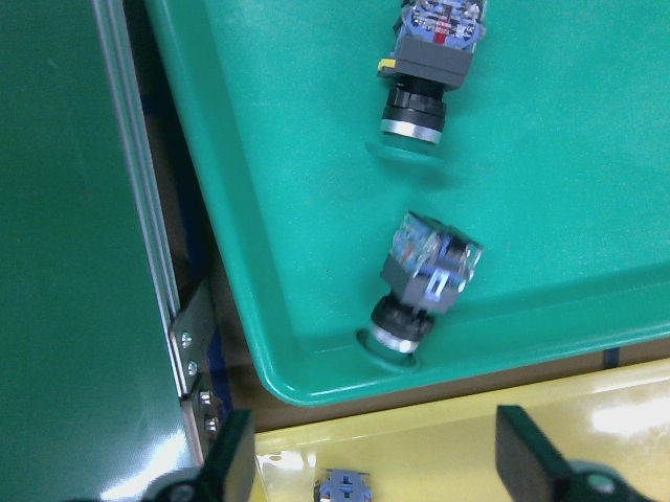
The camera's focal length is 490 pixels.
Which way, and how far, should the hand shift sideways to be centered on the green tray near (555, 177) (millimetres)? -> 103 millimetres right.
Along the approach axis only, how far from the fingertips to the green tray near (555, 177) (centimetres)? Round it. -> 11 centimetres.
